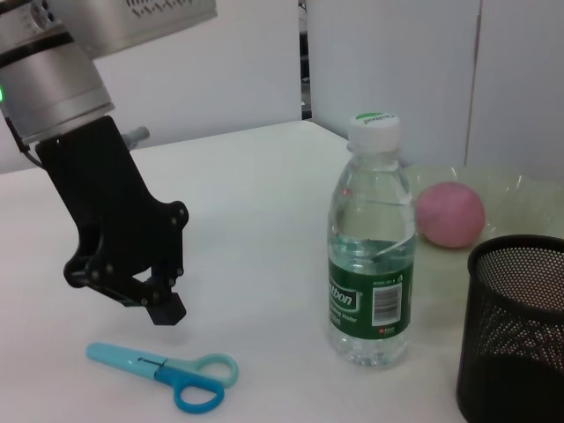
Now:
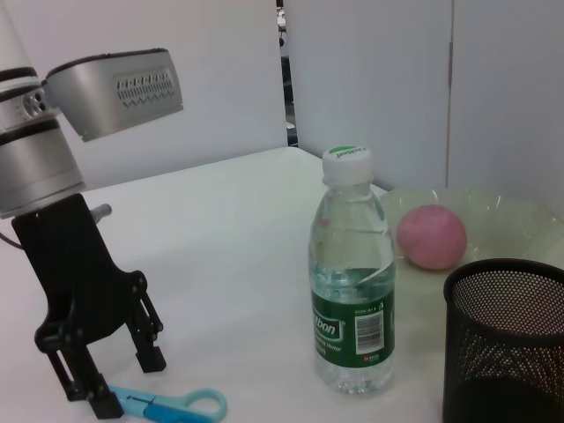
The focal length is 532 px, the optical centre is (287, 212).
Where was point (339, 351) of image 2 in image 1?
[355, 322]
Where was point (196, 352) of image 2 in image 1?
[209, 319]
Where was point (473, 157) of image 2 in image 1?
[495, 136]
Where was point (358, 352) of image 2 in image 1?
[373, 323]
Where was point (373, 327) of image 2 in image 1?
[390, 299]
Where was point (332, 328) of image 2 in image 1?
[349, 298]
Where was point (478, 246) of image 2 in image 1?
[495, 225]
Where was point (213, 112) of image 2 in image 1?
[229, 82]
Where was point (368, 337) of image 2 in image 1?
[385, 310]
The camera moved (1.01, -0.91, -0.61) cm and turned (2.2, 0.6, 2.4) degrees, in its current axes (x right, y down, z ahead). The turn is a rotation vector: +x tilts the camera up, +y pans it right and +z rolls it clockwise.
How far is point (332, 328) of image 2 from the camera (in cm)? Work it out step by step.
In image 1: (349, 298)
Lens distortion: small
With the camera's turn undone = (349, 298) rotated by (-2.2, -0.6, -2.4) degrees = (348, 316)
Parallax in x = 348 - 332 = 16 px
Pixels from centre = 348 - 287 = 61 px
Depth = (focal length · move right - pixels from centre · move ahead) / parallax = (532 · 1.01 - 61 · (-0.61)) / 16 = (537.32 - (-37.21)) / 16 = 574.53 / 16 = 35.9 cm
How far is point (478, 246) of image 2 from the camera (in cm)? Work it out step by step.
In image 1: (495, 225)
Lens distortion: small
With the camera's turn undone = (495, 225) rotated by (-2.2, -0.6, -2.4) degrees = (490, 237)
Parallax in x = 490 - 478 = 12 px
Pixels from centre = 490 - 287 = 203 px
Depth = (focal length · move right - pixels from centre · move ahead) / parallax = (532 · 1.01 - 203 · (-0.61)) / 12 = (537.32 - (-123.83)) / 12 = 661.15 / 12 = 55.1 cm
